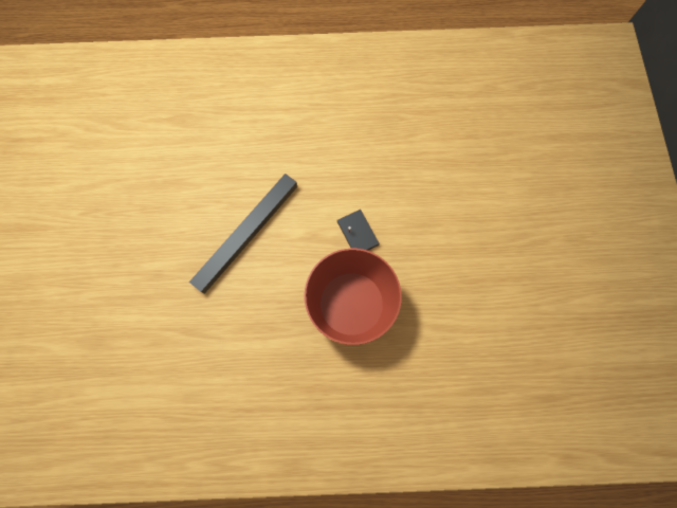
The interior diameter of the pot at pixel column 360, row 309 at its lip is 149mm.
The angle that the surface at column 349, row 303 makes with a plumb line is 90 degrees.
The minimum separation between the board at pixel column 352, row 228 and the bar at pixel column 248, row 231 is 104mm.
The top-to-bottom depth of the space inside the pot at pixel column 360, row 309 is 87mm.
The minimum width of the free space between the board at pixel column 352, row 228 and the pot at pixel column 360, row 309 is 23mm.
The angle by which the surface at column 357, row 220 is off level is 0 degrees.
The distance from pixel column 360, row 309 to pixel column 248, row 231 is 248mm.
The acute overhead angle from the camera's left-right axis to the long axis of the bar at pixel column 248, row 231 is 52 degrees.
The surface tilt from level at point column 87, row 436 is 0 degrees.
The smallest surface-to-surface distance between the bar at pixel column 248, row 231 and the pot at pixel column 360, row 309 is 148mm.
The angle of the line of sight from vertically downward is 16 degrees.
